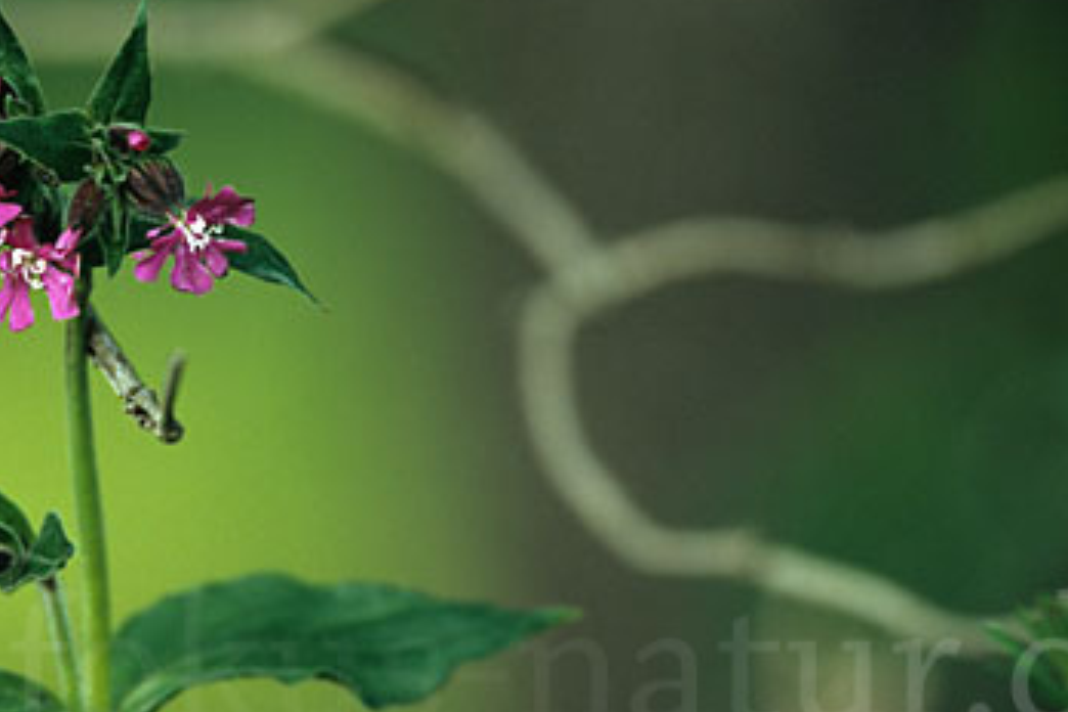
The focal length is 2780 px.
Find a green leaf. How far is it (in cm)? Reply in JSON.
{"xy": [311, 642], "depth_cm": 48.0}
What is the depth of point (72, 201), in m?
0.429
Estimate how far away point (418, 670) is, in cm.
46.6
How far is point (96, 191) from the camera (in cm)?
42.8
